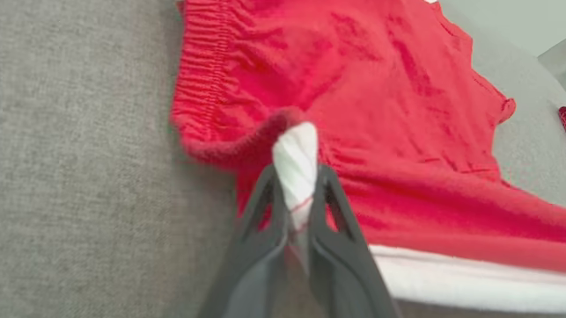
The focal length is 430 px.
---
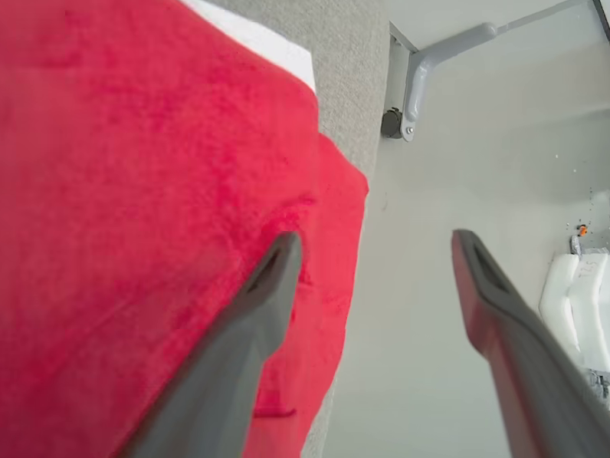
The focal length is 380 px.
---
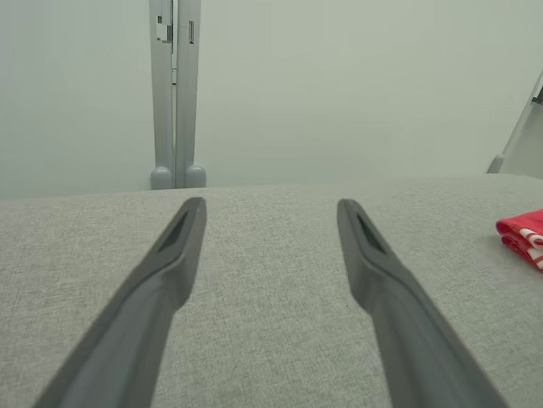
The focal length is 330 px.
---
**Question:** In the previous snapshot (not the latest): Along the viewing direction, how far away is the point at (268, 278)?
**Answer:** 9.1 cm.

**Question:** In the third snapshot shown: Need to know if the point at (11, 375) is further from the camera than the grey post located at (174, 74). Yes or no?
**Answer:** No.

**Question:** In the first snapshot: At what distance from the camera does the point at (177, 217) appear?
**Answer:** 15.9 cm.

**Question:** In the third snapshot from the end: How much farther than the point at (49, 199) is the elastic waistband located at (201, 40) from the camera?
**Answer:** 4.3 cm.

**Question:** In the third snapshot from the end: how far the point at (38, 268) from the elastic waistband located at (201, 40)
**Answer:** 10.5 cm.

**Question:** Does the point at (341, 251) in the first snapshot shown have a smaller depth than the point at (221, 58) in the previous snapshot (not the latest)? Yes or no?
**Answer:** Yes.

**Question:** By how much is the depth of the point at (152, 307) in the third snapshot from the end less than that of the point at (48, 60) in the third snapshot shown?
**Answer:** 33.2 cm.

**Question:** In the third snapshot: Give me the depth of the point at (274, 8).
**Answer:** 55.7 cm.

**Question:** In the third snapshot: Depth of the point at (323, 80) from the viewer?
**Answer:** 66.7 cm.

